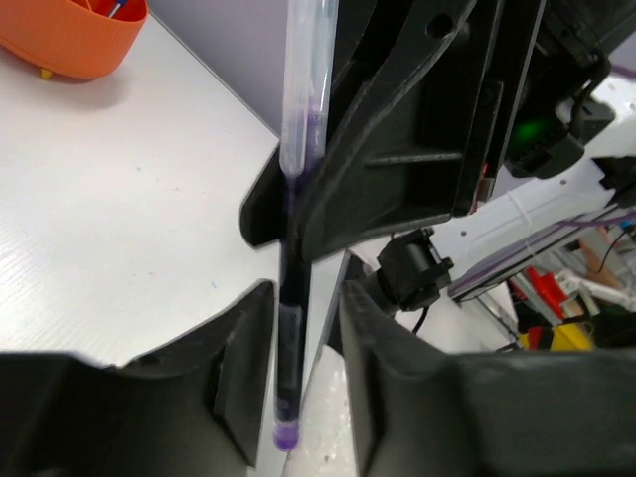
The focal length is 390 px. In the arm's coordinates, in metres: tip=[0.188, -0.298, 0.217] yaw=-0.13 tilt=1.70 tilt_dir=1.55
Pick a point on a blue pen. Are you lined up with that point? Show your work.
Blue pen: pixel (312, 19)
Going straight down, the gripper lands at: (305, 286)
Offset right in the image ≈ -0.055 m
Offset up in the image ≈ 0.000 m
Image right, in the arm's axes = (cos(yaw), sin(yaw)) = (cos(-0.13), sin(-0.13)) = (0.992, -0.130)
Image up, in the arm's axes = (-sin(yaw), cos(yaw)) = (0.130, 0.992)
Move = offset right * image right + offset up * image up = -0.055 * (0.992, -0.130) + 0.000 * (0.130, 0.992) = (-0.055, 0.007) m
Target = tip + move = (0.188, -0.298) + (-0.055, 0.007) = (0.133, -0.291) m
Length of the move = sqrt((-0.055)^2 + 0.007^2) = 0.055 m
Lined up (within 0.02 m)? 0.055 >= 0.02, so no
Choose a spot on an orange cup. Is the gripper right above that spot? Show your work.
Orange cup: pixel (70, 37)
Going straight down, the gripper lands at: (305, 286)
Offset right in the image ≈ -0.189 m
Offset up in the image ≈ 0.304 m
Image right, in the arm's axes = (cos(yaw), sin(yaw)) = (cos(-0.13), sin(-0.13)) = (0.992, -0.130)
Image up, in the arm's axes = (-sin(yaw), cos(yaw)) = (0.130, 0.992)
Move = offset right * image right + offset up * image up = -0.189 * (0.992, -0.130) + 0.304 * (0.130, 0.992) = (-0.148, 0.326) m
Target = tip + move = (0.188, -0.298) + (-0.148, 0.326) = (0.040, 0.028) m
Length of the move = sqrt((-0.148)^2 + 0.326^2) = 0.358 m
Lined up (within 0.02 m)? 0.358 >= 0.02, so no
